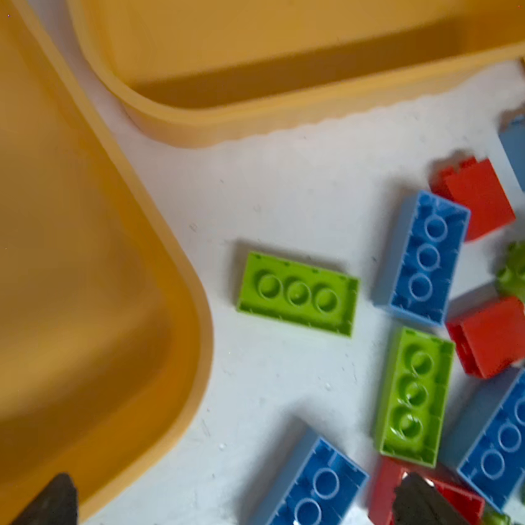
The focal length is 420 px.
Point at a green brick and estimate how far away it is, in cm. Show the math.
Position in the image: (296, 292)
Endpoints: (242, 280), (355, 306)
Apparent size = √((355 - 242)² + (306 - 280)²) = 116 px
Real size ≈ 6.5 cm
Depth = focal length × real size / apparent size = 420 × 6.5 / 116 = 23.5 cm
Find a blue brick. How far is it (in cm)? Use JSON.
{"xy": [296, 518], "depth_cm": 20.5}
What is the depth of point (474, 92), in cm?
26.8
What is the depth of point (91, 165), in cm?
22.5
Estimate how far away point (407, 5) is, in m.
0.264
